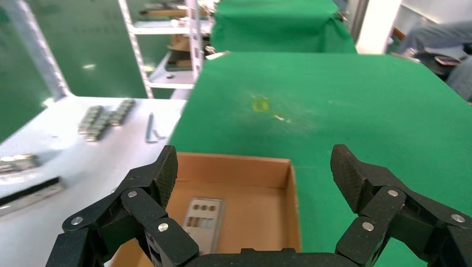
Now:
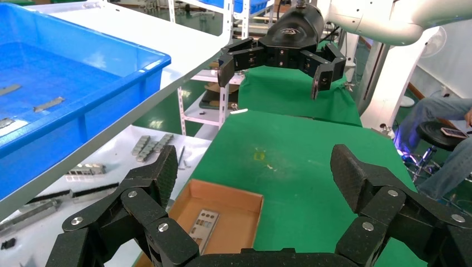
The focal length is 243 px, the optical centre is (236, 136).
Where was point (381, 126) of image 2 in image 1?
hidden
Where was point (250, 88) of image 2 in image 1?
[225, 33]
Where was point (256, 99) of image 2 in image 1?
[233, 47]
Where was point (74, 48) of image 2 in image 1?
out of view
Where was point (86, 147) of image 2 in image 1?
out of view
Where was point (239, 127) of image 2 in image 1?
[223, 73]
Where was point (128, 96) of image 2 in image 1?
out of view
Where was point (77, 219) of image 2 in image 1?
on the gripper
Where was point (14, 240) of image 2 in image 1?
out of view
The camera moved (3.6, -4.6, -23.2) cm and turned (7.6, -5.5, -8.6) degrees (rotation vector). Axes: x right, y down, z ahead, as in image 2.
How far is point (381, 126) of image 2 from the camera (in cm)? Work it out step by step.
Match in image 1: hidden, so can't triangulate
Depth ≈ 194.2 cm
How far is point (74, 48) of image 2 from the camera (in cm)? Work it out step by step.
Match in image 1: out of view, so can't triangulate
Depth ≈ 45.0 cm
